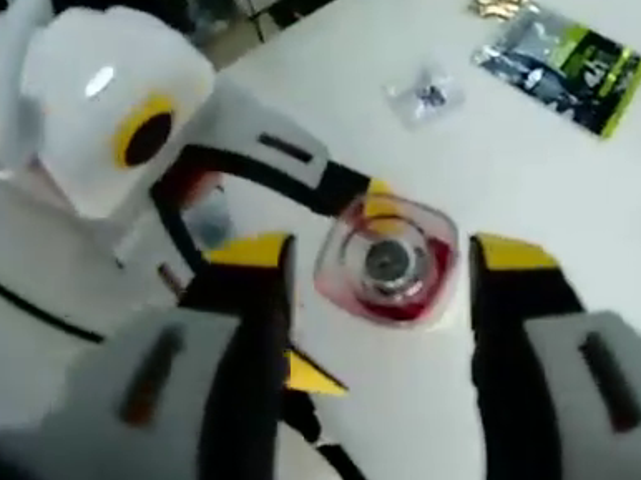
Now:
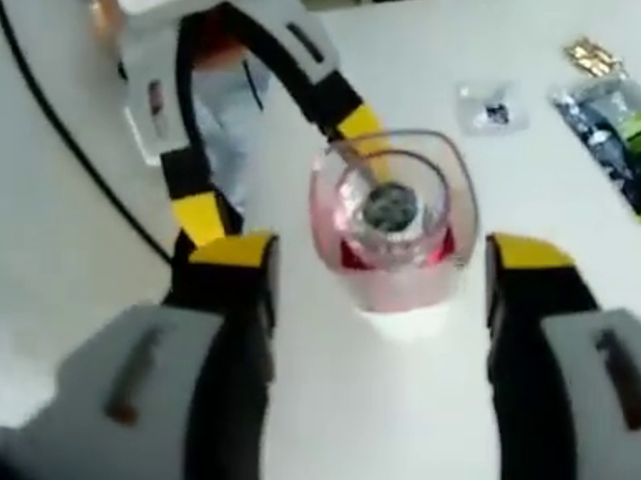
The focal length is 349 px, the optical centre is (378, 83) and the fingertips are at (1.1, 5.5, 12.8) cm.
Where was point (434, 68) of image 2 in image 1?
[358, 79]
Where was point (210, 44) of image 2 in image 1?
[183, 184]
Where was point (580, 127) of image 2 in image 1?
[512, 76]
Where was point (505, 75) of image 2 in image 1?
[425, 56]
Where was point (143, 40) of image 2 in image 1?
[127, 233]
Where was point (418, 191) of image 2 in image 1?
[405, 242]
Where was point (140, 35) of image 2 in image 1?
[121, 230]
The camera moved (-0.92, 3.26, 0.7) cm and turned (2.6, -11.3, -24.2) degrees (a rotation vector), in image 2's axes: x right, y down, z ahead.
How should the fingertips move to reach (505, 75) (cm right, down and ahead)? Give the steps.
In image 1: (425, 56)
Lens distortion: small
Without the rotation = (425, 56) rotated by (-2.6, 11.3, 24.2) degrees = (500, 108)
Parallax in y = 108 - 75 = 33 px
Pixels from centre = 108 - 83 = 25 px
Depth = (focal length * move down - pixels from centre * move ahead) / parallax = (349 * 3.26 - 25 * 0.7) / 33 = (1137.74 - 17.5) / 33 = 1120.24 / 33 = 33.9 cm
Right of the camera ~ 12.9 cm
Down from the camera ~ -0.8 cm
Offset = (right, down, depth) - fingertips = (12.9, -0.8, 33.9) - (1.1, 5.5, 12.8) = (11.8, -6.3, 21.1) cm
Between the fingers? no
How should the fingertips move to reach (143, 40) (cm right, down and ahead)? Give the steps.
In image 1: (127, 233)
Lens distortion: too large to triangulate
Estimated depth ~ 13.4 cm
Right of the camera ~ -10.9 cm
Down from the camera ~ -2.0 cm
Offset = (right, down, depth) - fingertips = (-10.9, -2.0, 13.4) - (1.1, 5.5, 12.8) = (-12.0, -7.5, 0.6) cm
Between the fingers? no
